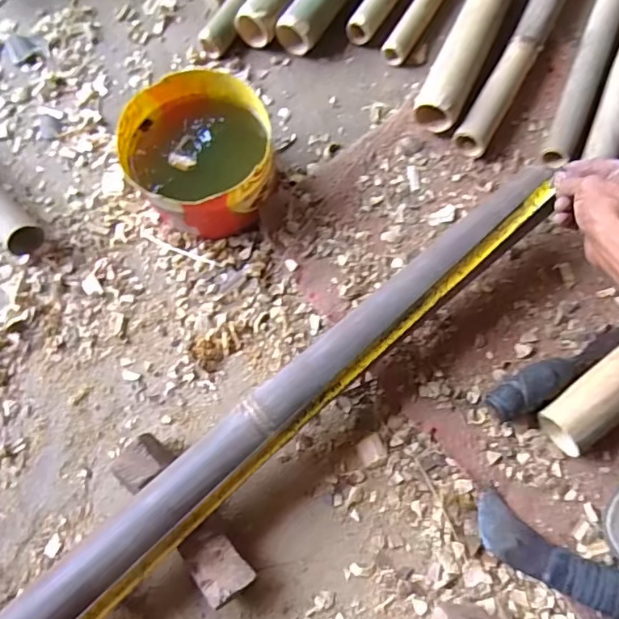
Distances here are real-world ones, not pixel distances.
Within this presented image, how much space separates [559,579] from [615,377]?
183 mm

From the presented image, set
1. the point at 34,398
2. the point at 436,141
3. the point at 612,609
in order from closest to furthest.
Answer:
the point at 612,609
the point at 34,398
the point at 436,141

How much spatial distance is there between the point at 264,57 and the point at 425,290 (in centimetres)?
38.6

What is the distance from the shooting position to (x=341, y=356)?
0.467 meters

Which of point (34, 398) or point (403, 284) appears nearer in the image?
point (403, 284)

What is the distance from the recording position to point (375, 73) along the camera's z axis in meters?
0.658

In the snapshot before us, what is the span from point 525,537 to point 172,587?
1.062 feet

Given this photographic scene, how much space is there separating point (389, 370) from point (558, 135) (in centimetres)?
32.3

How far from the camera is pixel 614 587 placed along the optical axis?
441 millimetres

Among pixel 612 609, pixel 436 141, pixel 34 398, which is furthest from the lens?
pixel 436 141

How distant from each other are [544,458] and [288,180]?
396 mm

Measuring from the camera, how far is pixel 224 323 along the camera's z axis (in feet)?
1.842

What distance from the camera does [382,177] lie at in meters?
0.602

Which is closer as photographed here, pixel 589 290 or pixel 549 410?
pixel 549 410

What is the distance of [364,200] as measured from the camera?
1.949ft

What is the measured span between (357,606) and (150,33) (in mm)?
699

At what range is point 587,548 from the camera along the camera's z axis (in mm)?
472

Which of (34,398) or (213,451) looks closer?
(213,451)

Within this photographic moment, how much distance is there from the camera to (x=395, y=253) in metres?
0.575

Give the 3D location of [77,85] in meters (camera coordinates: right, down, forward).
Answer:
(-0.288, -0.278, 0.657)

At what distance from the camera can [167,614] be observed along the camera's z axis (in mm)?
482

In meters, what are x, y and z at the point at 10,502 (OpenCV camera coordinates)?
(-0.290, 0.187, 0.515)

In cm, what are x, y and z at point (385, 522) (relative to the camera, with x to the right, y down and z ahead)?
(7.2, 20.0, 49.9)
